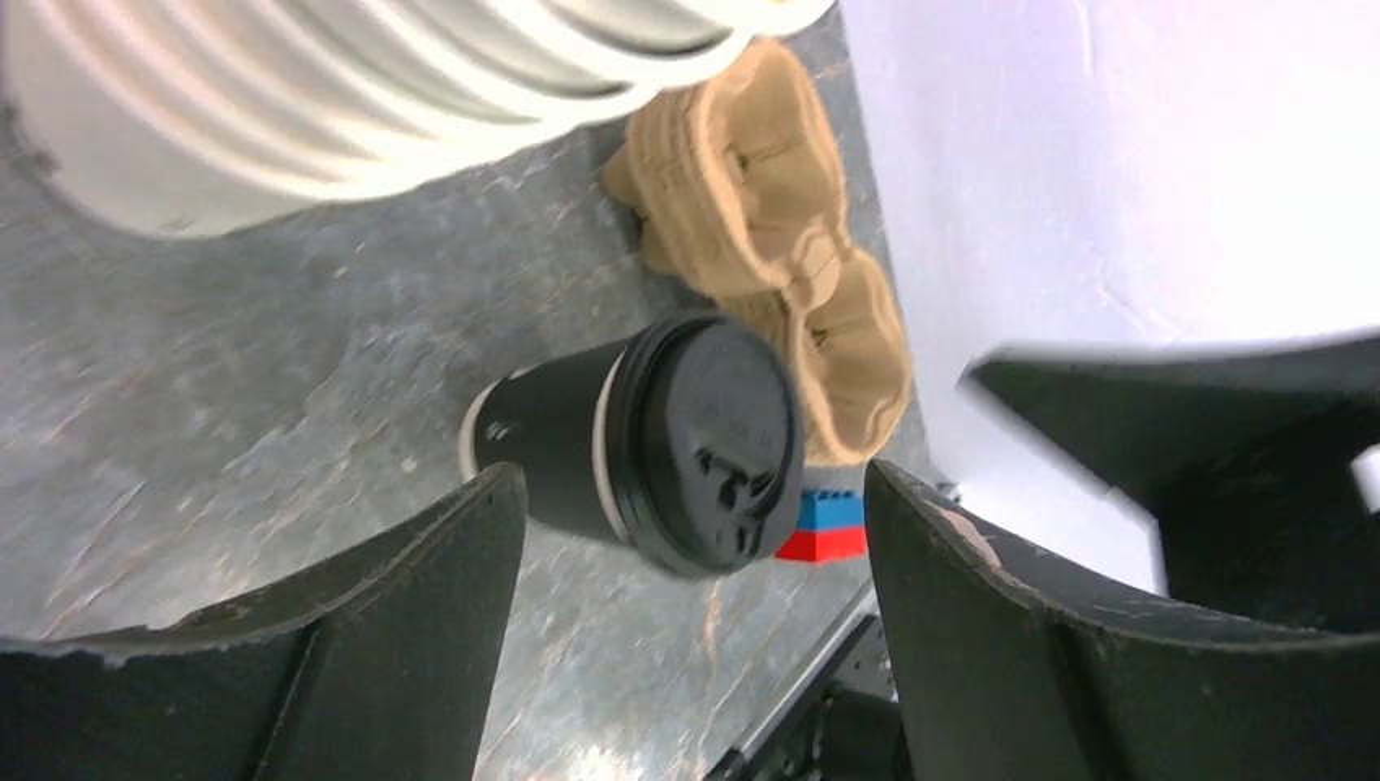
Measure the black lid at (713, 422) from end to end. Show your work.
Real size ≈ 8.2 cm
Endpoints: (710, 574), (716, 315)
Apparent size = √((716 − 710)² + (574 − 315)²) = 259 px
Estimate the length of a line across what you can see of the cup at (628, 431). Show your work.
Real size ≈ 7.7 cm
Endpoints: (599, 347), (677, 572)
Apparent size = √((677 − 599)² + (572 − 347)²) = 238 px
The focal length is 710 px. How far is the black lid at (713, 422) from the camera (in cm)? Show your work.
Depth = focal length × real size ÷ apparent size = 710 × 8.2 ÷ 259 = 22.5 cm
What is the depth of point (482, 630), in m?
0.12
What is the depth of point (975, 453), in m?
0.68
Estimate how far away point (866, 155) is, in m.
0.59
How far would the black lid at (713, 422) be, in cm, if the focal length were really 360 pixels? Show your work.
Depth = focal length × real size ÷ apparent size = 360 × 8.2 ÷ 259 = 11.4 cm
